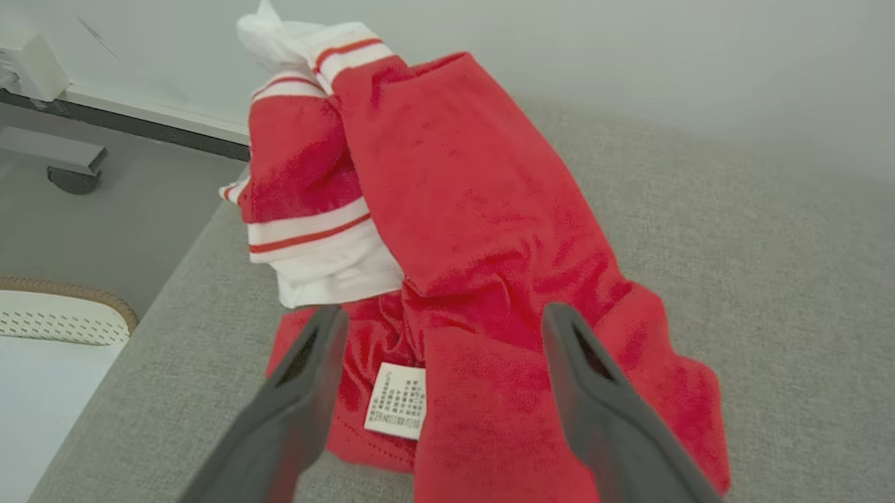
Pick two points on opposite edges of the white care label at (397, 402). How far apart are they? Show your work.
Physical size ≈ 2.2 cm
Edges: (391, 434), (406, 366)
Size in pixels = √((406 − 391)² + (434 − 366)²) = 70 px
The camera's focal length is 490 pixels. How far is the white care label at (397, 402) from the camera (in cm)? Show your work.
Depth = focal length × physical size ÷ size in pixels = 490 × 2.2 ÷ 70 = 15.4 cm
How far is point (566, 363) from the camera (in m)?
0.083
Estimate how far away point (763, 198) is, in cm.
24.4
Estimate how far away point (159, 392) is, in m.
0.196
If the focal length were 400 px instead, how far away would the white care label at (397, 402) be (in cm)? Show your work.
Depth = focal length × physical size ÷ size in pixels = 400 × 2.2 ÷ 70 = 12.6 cm
